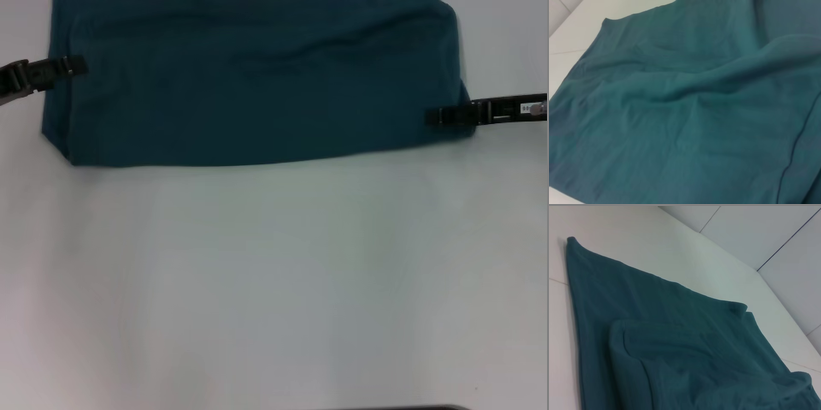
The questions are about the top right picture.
depth reading for the shirt at pixel [685, 110]: 13.0in
which farther the spot at [810, 70] vs the spot at [605, 151]: the spot at [605, 151]
further back: the spot at [797, 108] or the spot at [582, 155]: the spot at [582, 155]
